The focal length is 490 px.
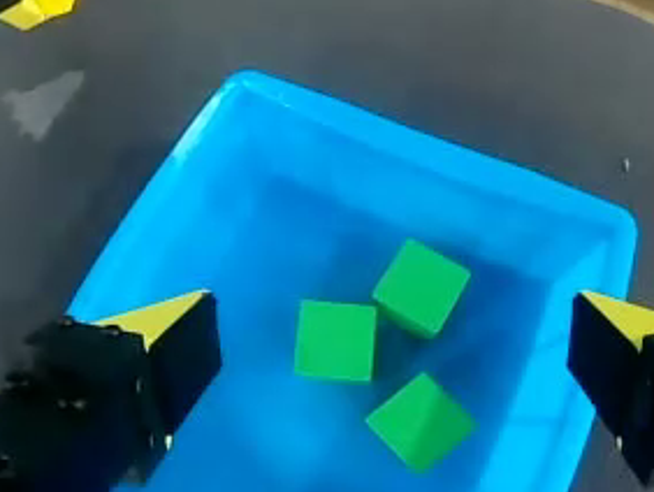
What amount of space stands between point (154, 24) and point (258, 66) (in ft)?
0.32

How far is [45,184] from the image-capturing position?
269 millimetres

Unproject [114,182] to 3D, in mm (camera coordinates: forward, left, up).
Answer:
(264, 123, 30)

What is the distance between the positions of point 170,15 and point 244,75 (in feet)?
0.56

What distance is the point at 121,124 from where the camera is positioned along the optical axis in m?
0.28

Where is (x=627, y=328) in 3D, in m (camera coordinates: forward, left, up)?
(0.084, -0.058, -0.020)

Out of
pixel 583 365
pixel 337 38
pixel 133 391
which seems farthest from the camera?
pixel 337 38

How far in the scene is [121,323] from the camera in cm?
9.6

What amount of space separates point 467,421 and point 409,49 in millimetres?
213

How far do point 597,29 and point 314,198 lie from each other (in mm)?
221

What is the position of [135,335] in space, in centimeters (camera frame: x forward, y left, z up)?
(8.8, 3.6, -1.8)

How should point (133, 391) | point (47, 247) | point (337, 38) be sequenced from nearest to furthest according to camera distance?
1. point (133, 391)
2. point (47, 247)
3. point (337, 38)

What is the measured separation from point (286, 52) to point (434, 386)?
21.3 cm

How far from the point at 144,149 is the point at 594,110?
26.5 cm

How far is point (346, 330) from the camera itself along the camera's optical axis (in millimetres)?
187

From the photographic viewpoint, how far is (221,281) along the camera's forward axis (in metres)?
0.23

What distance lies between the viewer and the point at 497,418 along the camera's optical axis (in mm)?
197

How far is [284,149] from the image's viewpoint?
0.22 meters

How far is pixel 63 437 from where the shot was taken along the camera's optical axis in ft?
0.19

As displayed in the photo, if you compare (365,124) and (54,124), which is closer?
(365,124)

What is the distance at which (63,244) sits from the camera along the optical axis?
25.4 cm

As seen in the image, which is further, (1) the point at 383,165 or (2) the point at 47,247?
(2) the point at 47,247

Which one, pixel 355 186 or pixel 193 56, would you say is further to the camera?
pixel 193 56
